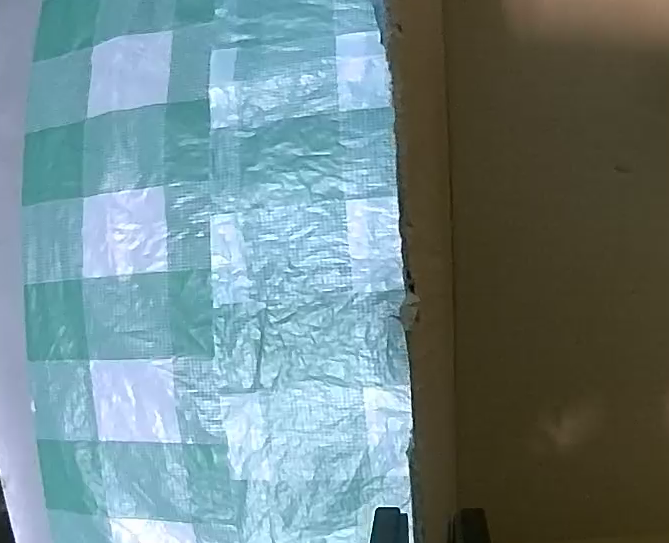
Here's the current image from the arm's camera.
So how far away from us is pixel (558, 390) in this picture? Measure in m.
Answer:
0.180
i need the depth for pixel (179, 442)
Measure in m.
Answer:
0.209
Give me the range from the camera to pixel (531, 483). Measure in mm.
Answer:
180
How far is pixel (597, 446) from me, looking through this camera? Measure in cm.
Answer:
17.7
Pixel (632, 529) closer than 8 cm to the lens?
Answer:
No.
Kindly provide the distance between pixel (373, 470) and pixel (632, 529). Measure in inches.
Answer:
3.5
